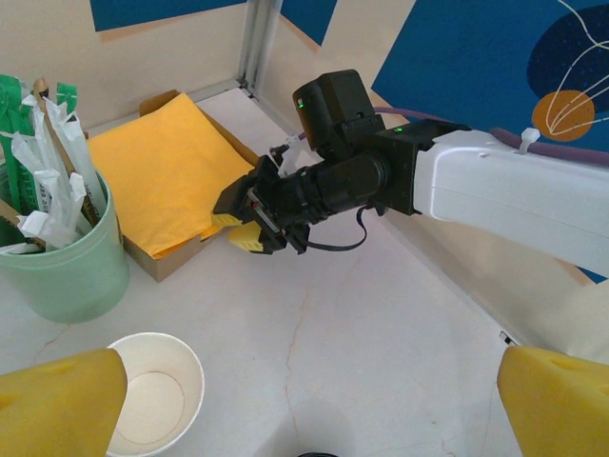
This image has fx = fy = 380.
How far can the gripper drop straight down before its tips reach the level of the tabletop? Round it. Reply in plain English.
The drop is 0.36 m.

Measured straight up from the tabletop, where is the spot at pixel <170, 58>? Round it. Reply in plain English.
Its height is 0.07 m.

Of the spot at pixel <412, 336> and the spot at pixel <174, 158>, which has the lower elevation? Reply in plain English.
It's the spot at pixel <412, 336>.

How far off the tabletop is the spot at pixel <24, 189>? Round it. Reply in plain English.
It's 0.14 m up.

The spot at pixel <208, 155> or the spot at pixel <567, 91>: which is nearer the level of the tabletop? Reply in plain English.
The spot at pixel <208, 155> is lower.

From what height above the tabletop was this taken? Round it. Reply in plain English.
It's 0.45 m up.

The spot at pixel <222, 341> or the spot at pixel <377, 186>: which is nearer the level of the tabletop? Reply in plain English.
It's the spot at pixel <222, 341>.

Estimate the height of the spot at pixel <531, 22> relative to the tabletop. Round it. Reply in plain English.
Its height is 0.32 m.

